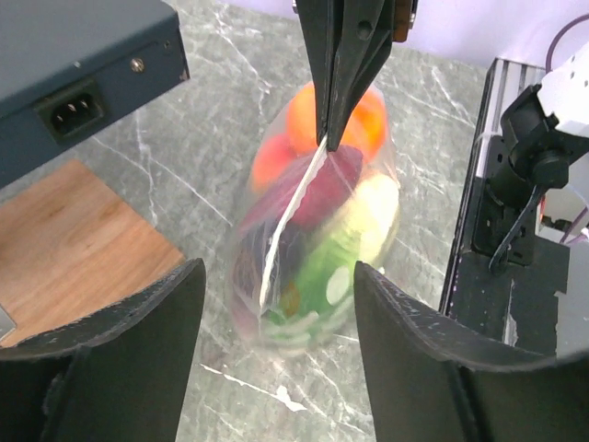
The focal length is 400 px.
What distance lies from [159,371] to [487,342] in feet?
0.26

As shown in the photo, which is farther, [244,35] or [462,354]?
[244,35]

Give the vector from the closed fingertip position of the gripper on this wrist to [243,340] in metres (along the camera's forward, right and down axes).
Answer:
(0.269, -0.048, 0.107)

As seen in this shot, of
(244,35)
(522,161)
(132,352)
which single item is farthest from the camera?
(244,35)

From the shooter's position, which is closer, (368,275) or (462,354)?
(462,354)

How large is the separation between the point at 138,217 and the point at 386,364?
439mm

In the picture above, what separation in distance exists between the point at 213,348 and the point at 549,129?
1.309ft

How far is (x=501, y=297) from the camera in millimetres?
444

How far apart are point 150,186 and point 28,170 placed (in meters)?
0.33

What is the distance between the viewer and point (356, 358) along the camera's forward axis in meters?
0.41

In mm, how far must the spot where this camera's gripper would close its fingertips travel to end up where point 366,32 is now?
137

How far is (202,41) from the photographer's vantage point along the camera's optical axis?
26.99 inches

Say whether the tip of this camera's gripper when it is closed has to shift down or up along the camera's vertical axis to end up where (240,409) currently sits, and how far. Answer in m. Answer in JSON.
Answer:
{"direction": "down", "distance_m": 0.165}

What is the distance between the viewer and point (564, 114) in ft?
1.21

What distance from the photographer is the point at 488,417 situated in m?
0.05

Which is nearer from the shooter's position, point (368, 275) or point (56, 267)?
point (368, 275)

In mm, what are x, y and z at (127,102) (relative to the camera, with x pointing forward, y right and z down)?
(217, -91, -65)

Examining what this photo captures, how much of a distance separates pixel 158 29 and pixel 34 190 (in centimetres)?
39.9

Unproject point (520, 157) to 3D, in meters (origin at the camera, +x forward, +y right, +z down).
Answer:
(0.411, 0.235, -0.067)

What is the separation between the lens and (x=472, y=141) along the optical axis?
1.885ft

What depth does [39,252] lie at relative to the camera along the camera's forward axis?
0.45m

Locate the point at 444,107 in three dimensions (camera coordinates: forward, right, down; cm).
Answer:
(61.1, 23.2, -17.5)

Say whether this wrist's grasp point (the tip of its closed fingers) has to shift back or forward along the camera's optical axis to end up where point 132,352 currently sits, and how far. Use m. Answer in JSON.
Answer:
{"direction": "back", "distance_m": 0.064}

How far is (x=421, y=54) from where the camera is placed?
0.68 metres

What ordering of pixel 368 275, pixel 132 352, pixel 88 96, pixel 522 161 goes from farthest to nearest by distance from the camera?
pixel 522 161
pixel 88 96
pixel 368 275
pixel 132 352

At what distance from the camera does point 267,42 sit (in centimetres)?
68.6

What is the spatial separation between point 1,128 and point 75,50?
49 millimetres
